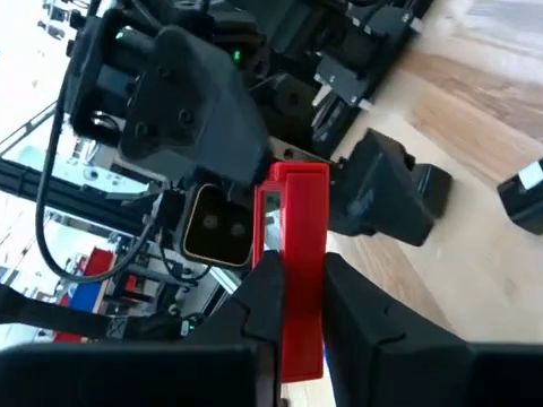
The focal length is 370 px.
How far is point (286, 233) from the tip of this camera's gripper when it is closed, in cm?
1.6

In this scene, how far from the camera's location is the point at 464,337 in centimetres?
25.1

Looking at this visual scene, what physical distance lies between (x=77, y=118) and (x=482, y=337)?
0.27 m

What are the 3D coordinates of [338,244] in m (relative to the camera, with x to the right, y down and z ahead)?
(0.079, 0.048, 0.431)

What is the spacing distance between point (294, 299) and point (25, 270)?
14.984 feet

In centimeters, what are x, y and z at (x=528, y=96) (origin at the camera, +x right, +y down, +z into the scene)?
(19.2, -8.0, 27.5)

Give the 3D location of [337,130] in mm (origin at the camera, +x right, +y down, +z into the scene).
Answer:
(92, -101, 512)

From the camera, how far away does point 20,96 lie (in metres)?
3.48

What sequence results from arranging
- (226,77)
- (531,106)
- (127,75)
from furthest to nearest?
1. (531,106)
2. (127,75)
3. (226,77)

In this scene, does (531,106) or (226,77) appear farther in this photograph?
(531,106)

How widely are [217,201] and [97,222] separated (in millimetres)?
387

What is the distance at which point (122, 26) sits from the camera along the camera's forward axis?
15.6 centimetres

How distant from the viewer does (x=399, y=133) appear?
1.323 ft

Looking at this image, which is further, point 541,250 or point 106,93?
point 541,250

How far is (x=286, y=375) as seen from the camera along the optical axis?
0.326 ft

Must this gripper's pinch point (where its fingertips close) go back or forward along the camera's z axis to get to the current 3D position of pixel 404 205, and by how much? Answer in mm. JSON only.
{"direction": "forward", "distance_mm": 41}

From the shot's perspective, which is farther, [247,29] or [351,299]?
[247,29]

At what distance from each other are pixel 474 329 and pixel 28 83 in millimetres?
4248

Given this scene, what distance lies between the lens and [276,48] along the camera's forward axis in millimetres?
435

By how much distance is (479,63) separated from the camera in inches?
13.18

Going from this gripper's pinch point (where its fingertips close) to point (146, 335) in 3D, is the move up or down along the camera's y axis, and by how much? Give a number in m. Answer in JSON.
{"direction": "down", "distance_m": 0.216}

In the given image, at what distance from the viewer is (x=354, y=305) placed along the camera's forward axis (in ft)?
0.24

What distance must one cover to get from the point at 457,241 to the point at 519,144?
83 mm

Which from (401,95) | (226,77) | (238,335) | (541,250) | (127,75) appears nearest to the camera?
(238,335)

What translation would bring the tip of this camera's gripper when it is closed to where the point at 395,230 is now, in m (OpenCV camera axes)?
(0.041, -0.008, 0.041)

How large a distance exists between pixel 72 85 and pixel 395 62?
1.358 feet

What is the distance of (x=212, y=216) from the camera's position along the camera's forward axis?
212 millimetres
